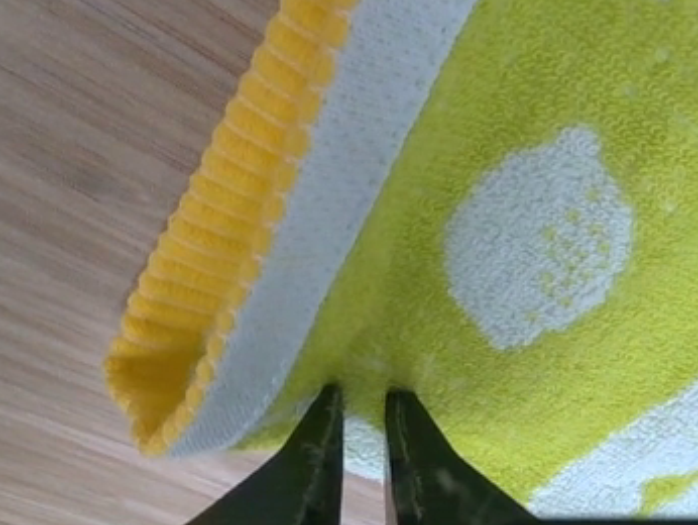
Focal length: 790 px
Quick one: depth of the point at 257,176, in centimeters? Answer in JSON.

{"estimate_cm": 11.5}

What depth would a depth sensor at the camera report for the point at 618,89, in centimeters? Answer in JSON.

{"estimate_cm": 10.8}

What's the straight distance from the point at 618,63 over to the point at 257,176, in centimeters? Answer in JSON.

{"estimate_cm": 5.2}

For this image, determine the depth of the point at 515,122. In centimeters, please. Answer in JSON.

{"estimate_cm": 11.1}

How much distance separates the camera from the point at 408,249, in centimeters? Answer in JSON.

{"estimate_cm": 12.3}

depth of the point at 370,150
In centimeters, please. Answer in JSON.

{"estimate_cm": 11.2}

